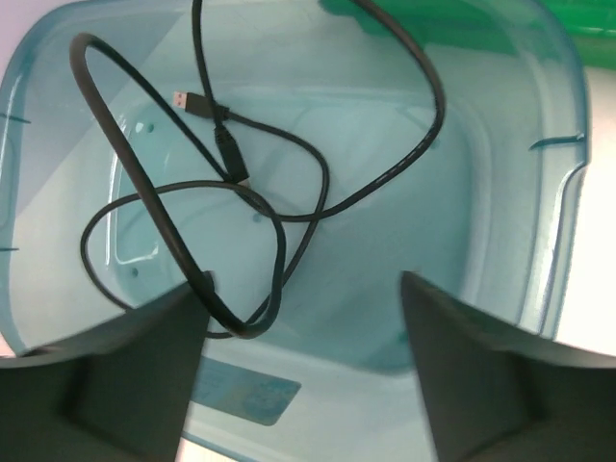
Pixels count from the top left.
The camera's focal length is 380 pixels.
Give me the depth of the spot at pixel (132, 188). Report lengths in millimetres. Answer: 331
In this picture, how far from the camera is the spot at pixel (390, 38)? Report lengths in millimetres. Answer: 229
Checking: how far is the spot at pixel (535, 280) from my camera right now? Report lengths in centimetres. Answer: 15.0
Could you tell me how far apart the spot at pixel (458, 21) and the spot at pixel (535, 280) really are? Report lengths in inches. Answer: 4.6
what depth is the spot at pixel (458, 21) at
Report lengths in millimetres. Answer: 168
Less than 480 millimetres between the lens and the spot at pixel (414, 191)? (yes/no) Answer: yes
